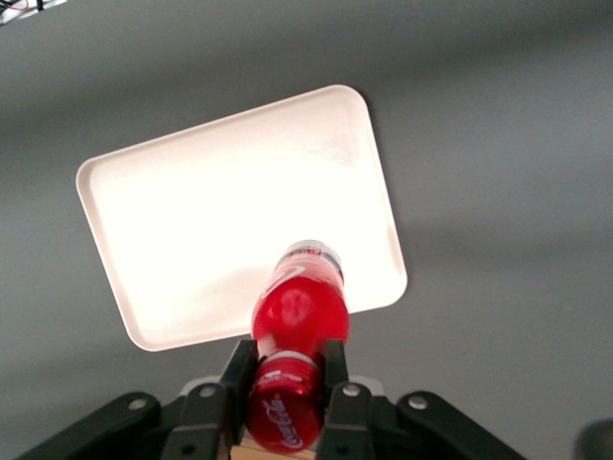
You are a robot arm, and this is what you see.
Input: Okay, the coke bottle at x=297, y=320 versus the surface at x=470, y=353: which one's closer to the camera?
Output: The coke bottle at x=297, y=320 is closer to the camera.
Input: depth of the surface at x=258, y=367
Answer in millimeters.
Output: I'd estimate 141 millimeters.
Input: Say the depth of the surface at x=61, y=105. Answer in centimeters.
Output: Close to 47.5 centimeters.
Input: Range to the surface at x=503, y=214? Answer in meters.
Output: It's about 0.437 meters away.
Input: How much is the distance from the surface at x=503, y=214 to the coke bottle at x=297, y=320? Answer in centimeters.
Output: I'd say 36.0 centimeters.
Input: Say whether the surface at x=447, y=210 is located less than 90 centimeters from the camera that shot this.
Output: yes
